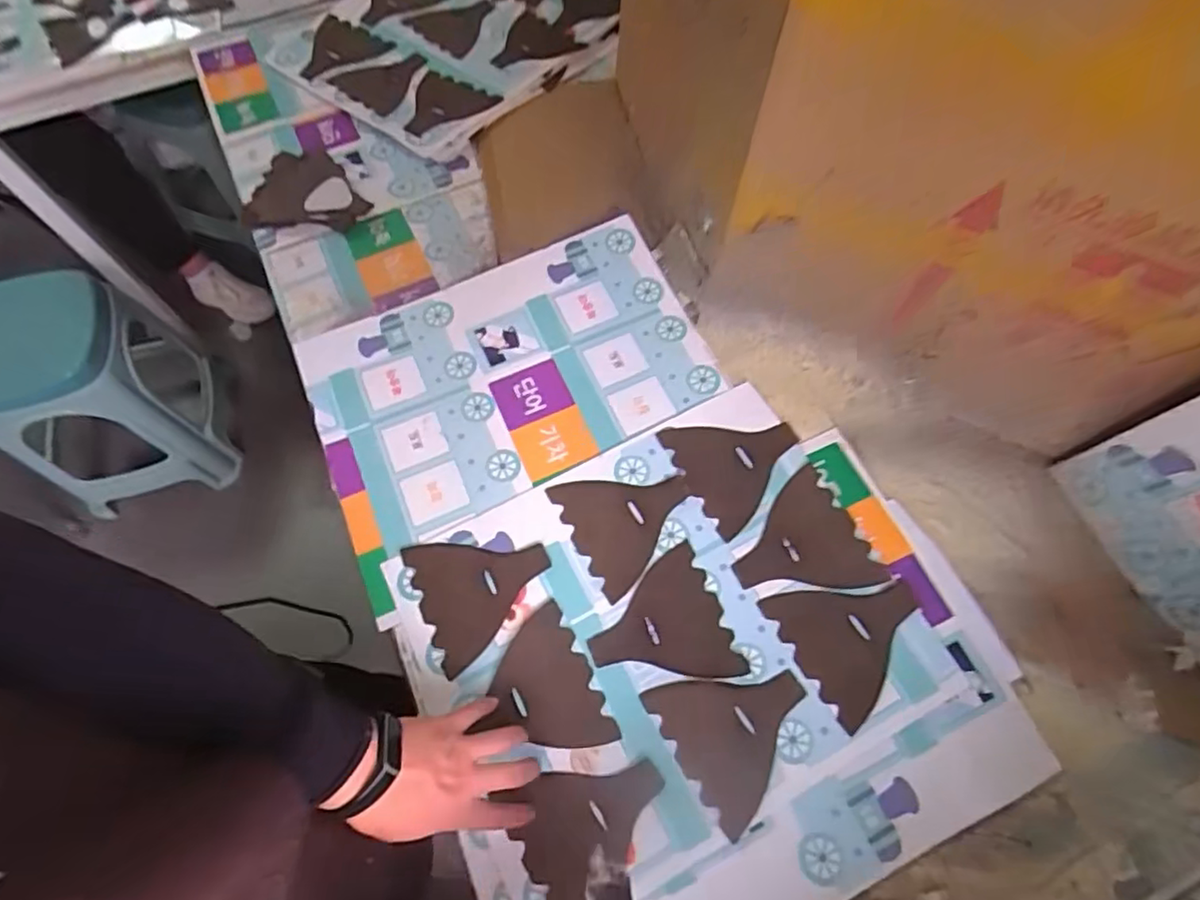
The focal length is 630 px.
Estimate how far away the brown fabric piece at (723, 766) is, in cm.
58.8
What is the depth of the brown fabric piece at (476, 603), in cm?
64.3
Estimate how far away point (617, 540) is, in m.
0.669
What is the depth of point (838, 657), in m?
0.613
